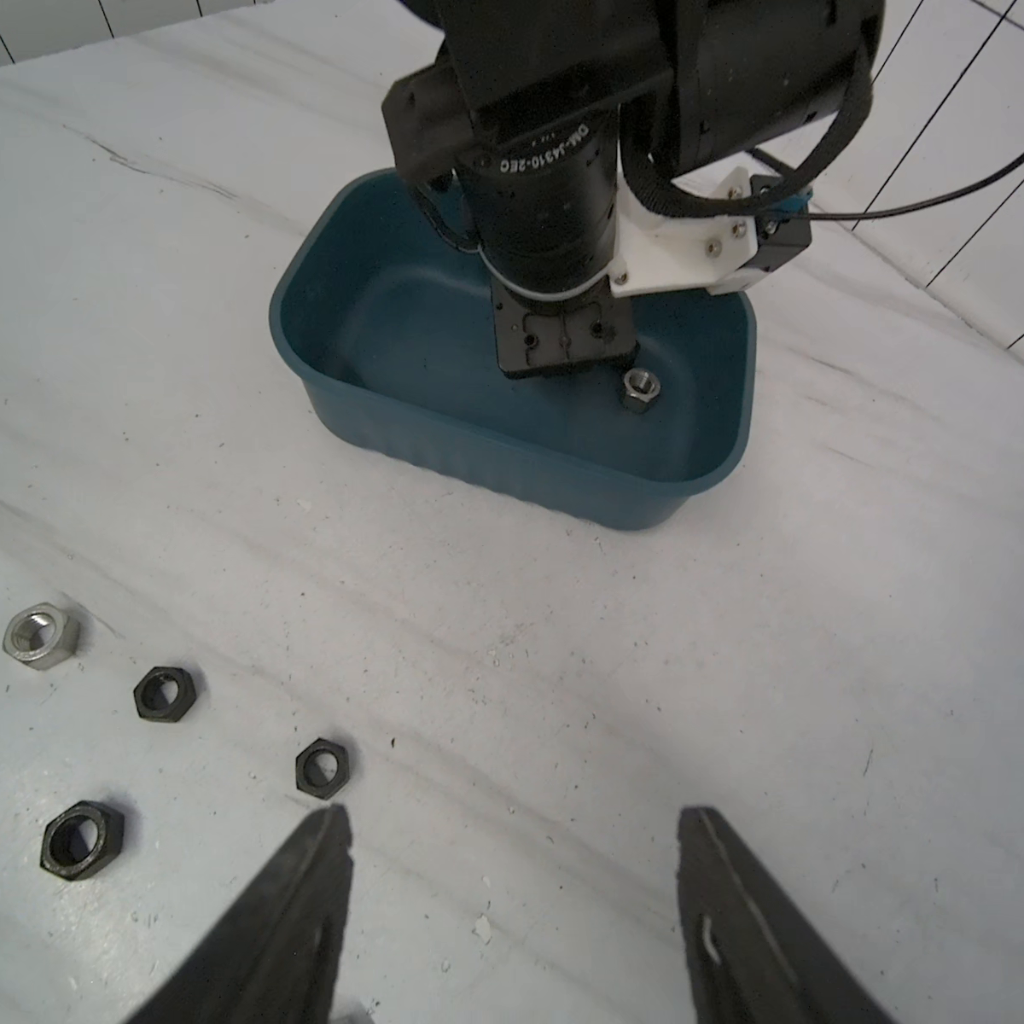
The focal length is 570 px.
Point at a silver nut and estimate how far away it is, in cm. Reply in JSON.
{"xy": [38, 642], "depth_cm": 25.9}
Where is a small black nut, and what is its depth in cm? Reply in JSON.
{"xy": [317, 783], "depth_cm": 24.5}
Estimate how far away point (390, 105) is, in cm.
18.6
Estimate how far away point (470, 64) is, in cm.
15.3
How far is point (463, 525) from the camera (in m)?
0.312
